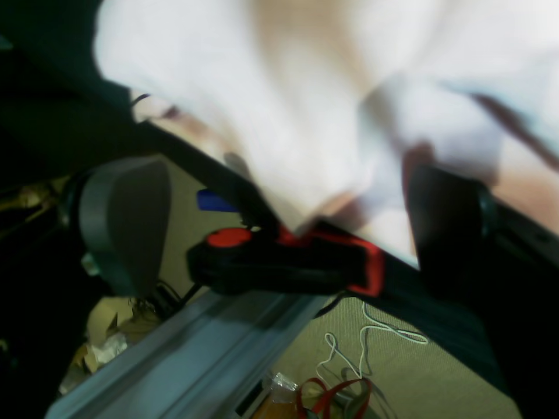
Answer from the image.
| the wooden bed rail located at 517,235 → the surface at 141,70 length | Not in view. |
